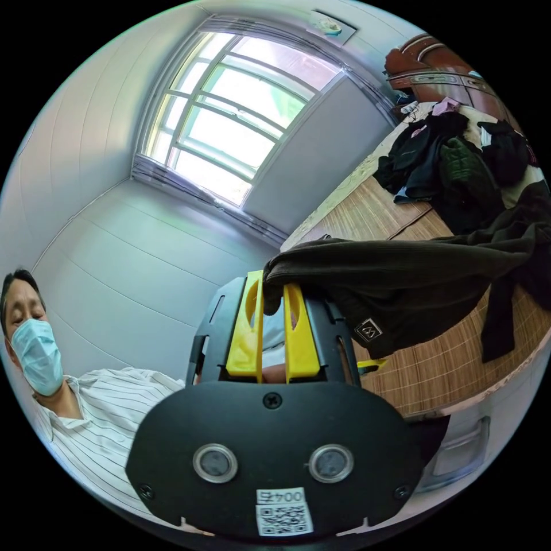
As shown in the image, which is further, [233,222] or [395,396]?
[233,222]

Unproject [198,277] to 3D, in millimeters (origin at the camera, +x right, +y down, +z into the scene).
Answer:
(-1026, -41, 2090)

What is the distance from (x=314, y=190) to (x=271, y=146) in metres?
0.957

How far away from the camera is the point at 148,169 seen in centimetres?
200.3

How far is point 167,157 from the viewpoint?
200.1 cm

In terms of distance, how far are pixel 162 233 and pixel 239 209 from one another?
1.392 metres

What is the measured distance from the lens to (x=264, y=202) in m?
2.570

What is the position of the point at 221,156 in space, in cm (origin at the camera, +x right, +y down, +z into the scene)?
(-85.2, -206.5, 216.5)

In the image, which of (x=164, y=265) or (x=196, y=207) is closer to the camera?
(x=164, y=265)

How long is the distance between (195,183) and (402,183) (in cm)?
293.4

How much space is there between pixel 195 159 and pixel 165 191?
0.869 m

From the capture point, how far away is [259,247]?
9.921 feet

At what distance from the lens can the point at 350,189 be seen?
4.109 ft

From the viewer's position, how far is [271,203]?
2565 millimetres

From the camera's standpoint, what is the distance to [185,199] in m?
2.539

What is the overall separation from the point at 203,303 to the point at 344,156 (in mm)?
2781

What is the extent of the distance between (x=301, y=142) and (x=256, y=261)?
2.023 m

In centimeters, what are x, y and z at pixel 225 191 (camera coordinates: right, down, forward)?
(-86.5, -162.4, 262.0)

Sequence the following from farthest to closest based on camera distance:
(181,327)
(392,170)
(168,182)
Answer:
(168,182) → (181,327) → (392,170)

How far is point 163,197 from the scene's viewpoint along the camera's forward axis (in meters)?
2.357

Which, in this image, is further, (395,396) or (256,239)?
(256,239)

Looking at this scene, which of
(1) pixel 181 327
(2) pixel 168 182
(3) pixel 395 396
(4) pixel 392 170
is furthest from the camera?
(2) pixel 168 182

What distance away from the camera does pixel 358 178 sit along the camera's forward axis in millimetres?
1190
